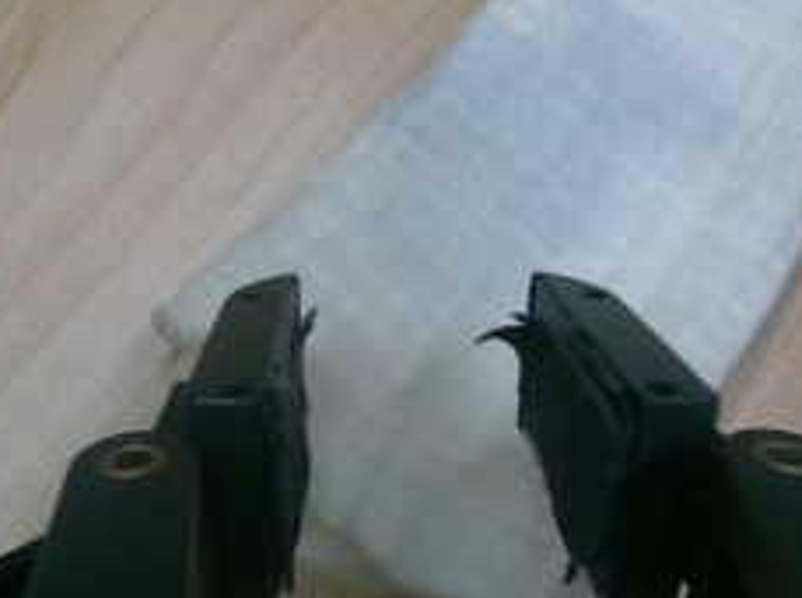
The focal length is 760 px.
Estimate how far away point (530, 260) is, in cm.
14.5
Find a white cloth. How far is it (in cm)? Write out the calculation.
Pixel: (614, 145)
Endpoints: (426, 74), (759, 323)
Apparent size = sqrt((759 - 426)^2 + (323 - 74)^2) = 416 px
Physical size ≈ 8.3 cm
Depth = focal length * physical size / apparent size = 760 * 8.3 / 416 = 15.2 cm
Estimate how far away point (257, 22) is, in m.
0.16
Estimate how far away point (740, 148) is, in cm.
15.7
